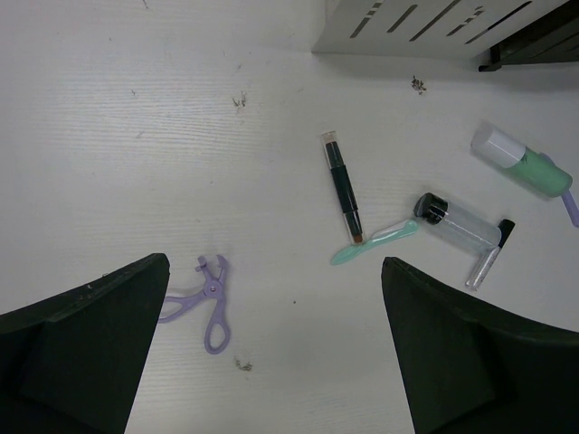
### I'd like the distance from the camera to the point at x=107, y=291.
0.101 m

### In this picture, how far from the camera is the point at x=299, y=19?
0.365 m

### Depth to the point at x=395, y=212, please.
0.388 m

### Range to the point at x=516, y=33?
0.338 m

### From the point at x=317, y=205, how far is the point at x=299, y=19?
0.195 m

